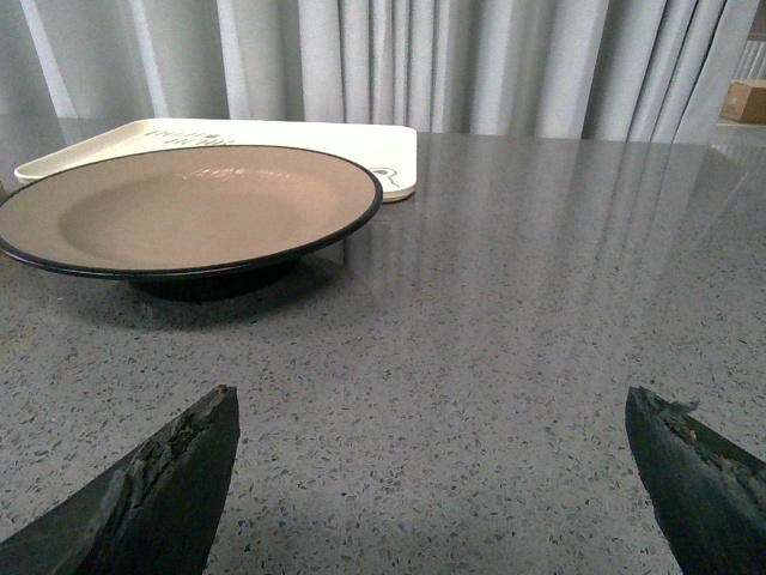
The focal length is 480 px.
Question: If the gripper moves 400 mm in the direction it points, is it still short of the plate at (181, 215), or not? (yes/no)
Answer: No.

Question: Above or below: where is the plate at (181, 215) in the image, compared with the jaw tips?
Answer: In the image, the plate at (181, 215) is above the jaw tips.

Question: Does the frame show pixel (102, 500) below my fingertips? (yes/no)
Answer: Yes.

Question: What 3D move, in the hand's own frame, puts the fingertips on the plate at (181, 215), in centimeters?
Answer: Shift 14.7 cm left, 4.6 cm down and 23.1 cm forward.

